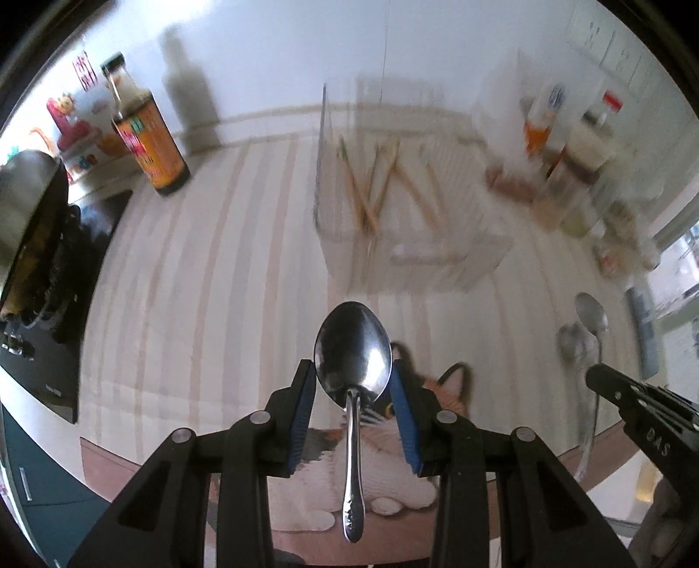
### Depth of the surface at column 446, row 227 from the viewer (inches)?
11.6

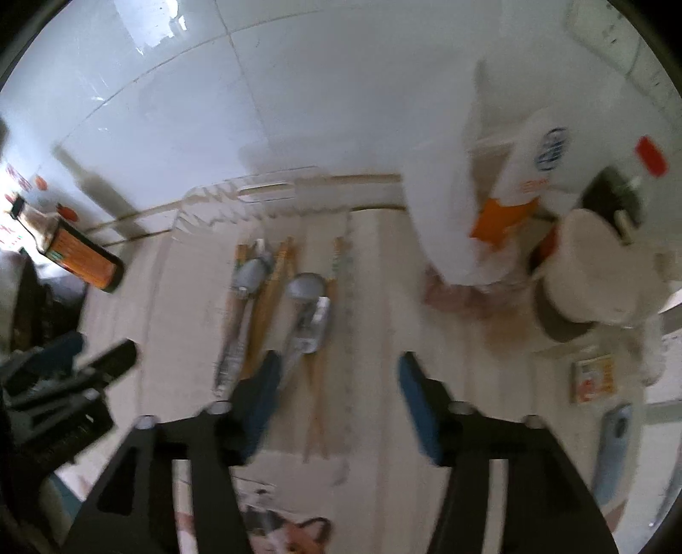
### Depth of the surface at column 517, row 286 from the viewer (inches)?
8.7

